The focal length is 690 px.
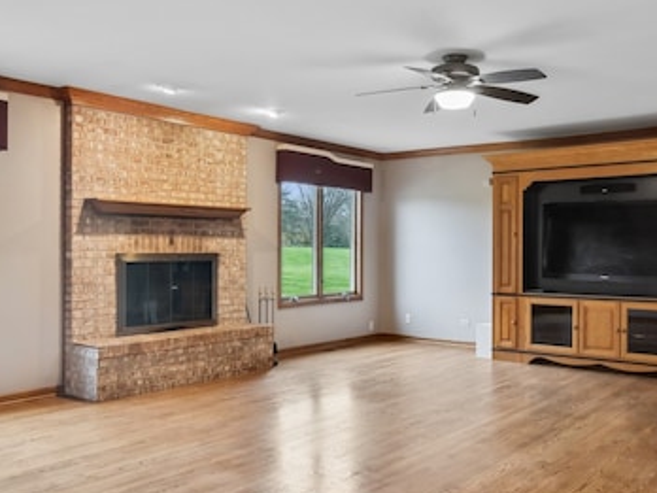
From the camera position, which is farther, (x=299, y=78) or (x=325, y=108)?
(x=325, y=108)

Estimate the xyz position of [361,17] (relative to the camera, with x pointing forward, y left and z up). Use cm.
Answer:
(399, -20, 132)

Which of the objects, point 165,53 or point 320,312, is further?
point 320,312

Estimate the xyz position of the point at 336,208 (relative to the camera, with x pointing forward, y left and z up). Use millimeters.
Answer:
(9005, -130, 492)

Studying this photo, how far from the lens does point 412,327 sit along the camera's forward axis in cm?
921

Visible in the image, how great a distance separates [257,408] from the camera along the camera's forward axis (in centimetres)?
542

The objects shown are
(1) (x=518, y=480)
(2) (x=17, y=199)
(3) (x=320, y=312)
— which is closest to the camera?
(1) (x=518, y=480)

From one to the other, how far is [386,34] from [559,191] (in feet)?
12.7

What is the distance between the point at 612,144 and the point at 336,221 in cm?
362

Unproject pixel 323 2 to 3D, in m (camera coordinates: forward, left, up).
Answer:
(3.78, 0.02, 1.33)

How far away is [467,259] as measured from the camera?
8.74 m

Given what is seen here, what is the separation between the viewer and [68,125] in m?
6.10

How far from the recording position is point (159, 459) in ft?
13.6

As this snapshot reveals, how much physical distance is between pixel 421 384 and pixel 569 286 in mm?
2206

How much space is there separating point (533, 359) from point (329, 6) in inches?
197

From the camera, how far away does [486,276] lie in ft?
28.2

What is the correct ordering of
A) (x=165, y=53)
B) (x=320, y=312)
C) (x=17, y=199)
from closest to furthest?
(x=165, y=53) → (x=17, y=199) → (x=320, y=312)

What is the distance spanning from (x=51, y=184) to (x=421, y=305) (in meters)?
4.89

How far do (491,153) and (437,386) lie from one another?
3.18 meters

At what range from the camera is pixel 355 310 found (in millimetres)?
9116

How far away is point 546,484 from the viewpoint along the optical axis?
356 cm

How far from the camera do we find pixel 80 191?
6.13 metres

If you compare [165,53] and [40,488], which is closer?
[40,488]
